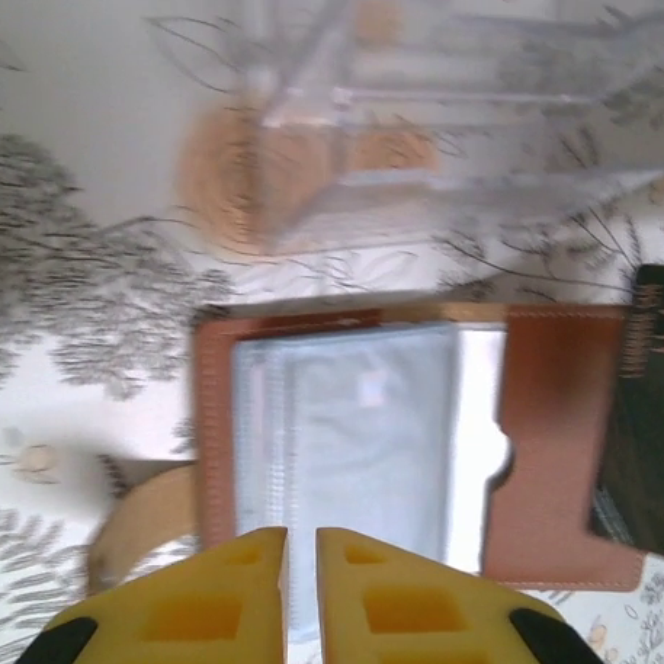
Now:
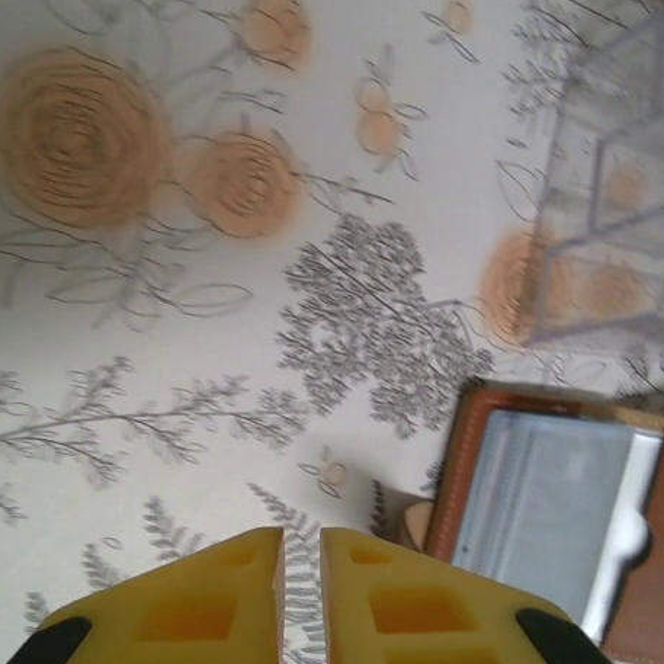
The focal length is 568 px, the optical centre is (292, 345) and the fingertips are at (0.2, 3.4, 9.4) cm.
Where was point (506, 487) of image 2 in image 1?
[276, 432]
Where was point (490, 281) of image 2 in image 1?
[192, 181]
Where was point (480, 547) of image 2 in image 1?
[263, 506]
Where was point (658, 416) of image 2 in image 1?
[498, 304]
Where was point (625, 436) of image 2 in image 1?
[439, 339]
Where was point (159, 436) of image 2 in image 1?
out of view
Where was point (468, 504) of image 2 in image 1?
[236, 460]
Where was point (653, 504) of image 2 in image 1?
[505, 410]
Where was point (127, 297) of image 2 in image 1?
out of view
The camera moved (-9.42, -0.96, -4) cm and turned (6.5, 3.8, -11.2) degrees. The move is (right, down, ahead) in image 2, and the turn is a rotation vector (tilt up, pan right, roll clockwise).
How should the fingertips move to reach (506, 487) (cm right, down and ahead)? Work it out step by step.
Match in image 1: (276, 432)
Lens distortion: small
Corrected for the turn = (276, 432) rotated by (-6.5, -3.8, 11.2) degrees = (214, 491)
Parallax in x = 214 - 506 = -292 px
Pixels from centre = 214 - 292 = -78 px
Depth = (focal length * move right - pixels from centre * move ahead) / parallax = (568 * (-9.42) - (-78) * (-4)) / (-292) = (-5350.56 - 312) / (-292) = -5662.56 / (-292) = 19.4 cm
Right of the camera = (x - centre x) * depth / focal length = (506 - 292) * 19.4 / 568 = 7.3 cm
Down from the camera = (y - centre y) * depth / focal length = (487 - 345) * 19.4 / 568 = 4.8 cm
From the fingertips = (right, down, depth) - fingertips = (7.3, 4.8, 19.4) - (0.2, 3.4, 9.4) = (7.1, 1.4, 10.0) cm
Would closing now pinch that exact spot? no
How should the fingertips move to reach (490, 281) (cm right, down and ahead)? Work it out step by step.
Match in image 1: (192, 181)
Lens distortion: small
Corrected for the turn = (192, 181) rotated by (-6.5, -3.8, 11.2) degrees = (183, 227)
Parallax in x = 183 - 490 = -307 px
Pixels from centre = 183 - 292 = -109 px
Depth = (focal length * move right - pixels from centre * move ahead) / parallax = (568 * (-9.42) - (-109) * (-4)) / (-307) = (-5350.56 - 436) / (-307) = -5786.56 / (-307) = 18.8 cm
Right of the camera = (x - centre x) * depth / focal length = (490 - 292) * 18.8 / 568 = 6.6 cm
Down from the camera = (y - centre y) * depth / focal length = (281 - 345) * 18.8 / 568 = -2.1 cm
From the fingertips = (right, down, depth) - fingertips = (6.6, -2.1, 18.8) - (0.2, 3.4, 9.4) = (6.4, -5.5, 9.4) cm
Would closing now pinch that exact spot? no
